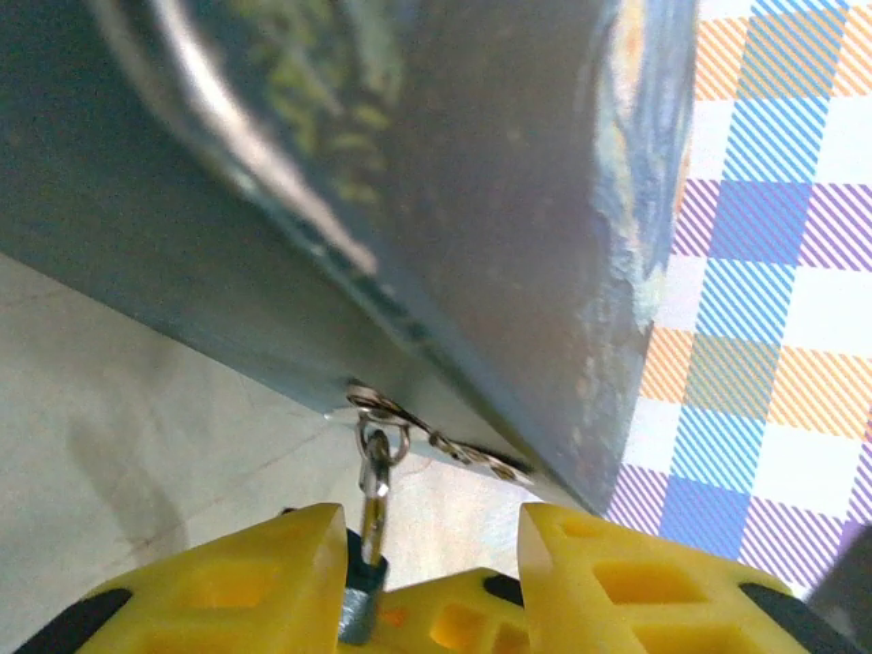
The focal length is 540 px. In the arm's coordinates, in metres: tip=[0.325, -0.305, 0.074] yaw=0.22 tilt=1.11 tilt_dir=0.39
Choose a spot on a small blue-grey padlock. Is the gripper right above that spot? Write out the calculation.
Small blue-grey padlock: at (357, 600)
Going straight down, the gripper lands at: (208, 458)
Error right in the picture ≈ -0.002 m
Error up in the picture ≈ -0.020 m
Picture right, in the arm's axes = (cos(yaw), sin(yaw)) = (cos(0.22), sin(0.22)) = (0.976, 0.218)
Picture up, in the arm's axes = (-sin(yaw), cos(yaw)) = (-0.218, 0.976)
Move = error right × picture right + error up × picture up = -0.002 × (0.976, 0.218) + (-0.020) × (-0.218, 0.976) = (0.002, -0.020) m
Target = tip + move = (0.325, -0.305) + (0.002, -0.020) = (0.327, -0.325) m
Distance to move = √(0.002² + (-0.020)²) = 0.02010 m
Lined up (within 0.02 m)? 0.02010 ≥ 0.02, so no
